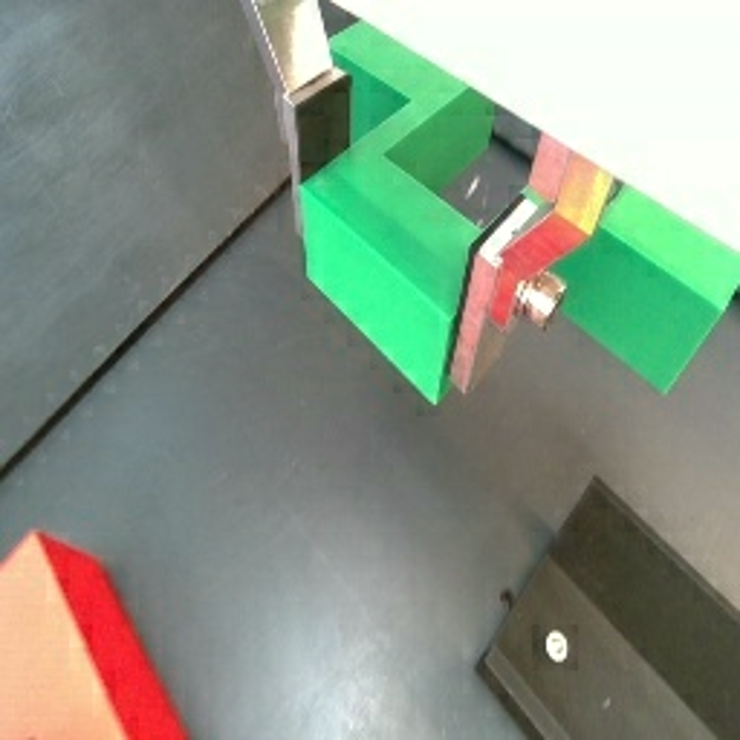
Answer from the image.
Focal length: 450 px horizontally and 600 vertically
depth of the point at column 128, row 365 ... 32.1 cm
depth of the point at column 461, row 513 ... 25.3 cm
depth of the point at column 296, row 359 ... 30.4 cm
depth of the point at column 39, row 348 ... 29.7 cm
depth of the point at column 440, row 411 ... 27.7 cm
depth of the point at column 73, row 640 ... 20.1 cm
